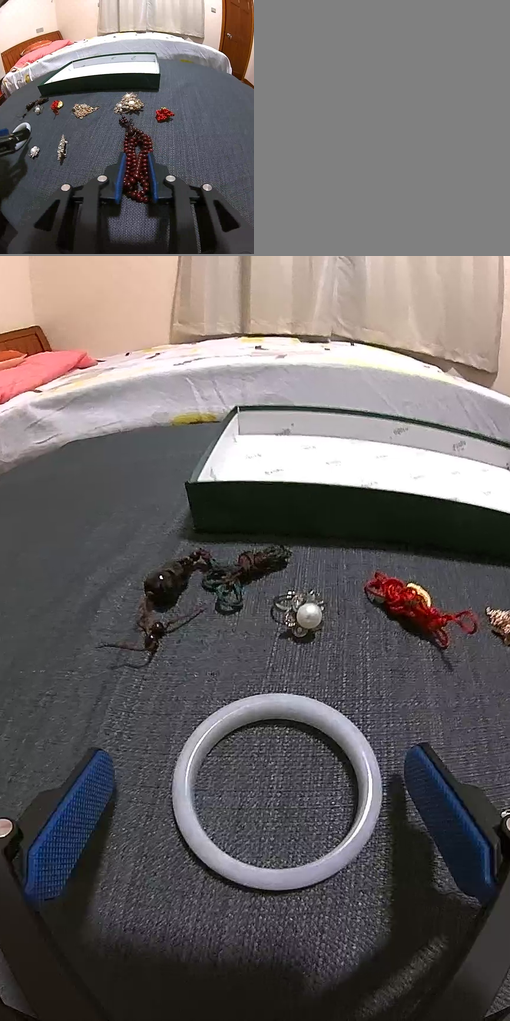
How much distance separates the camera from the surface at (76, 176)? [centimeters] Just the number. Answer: 12.1
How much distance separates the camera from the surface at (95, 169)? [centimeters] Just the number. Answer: 12.6
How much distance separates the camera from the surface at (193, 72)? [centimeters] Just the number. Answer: 31.4
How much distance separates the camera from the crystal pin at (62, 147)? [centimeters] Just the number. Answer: 14.4
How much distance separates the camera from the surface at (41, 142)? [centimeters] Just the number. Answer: 16.1
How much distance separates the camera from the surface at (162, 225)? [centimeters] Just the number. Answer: 7.7
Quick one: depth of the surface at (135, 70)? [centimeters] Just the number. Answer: 31.2
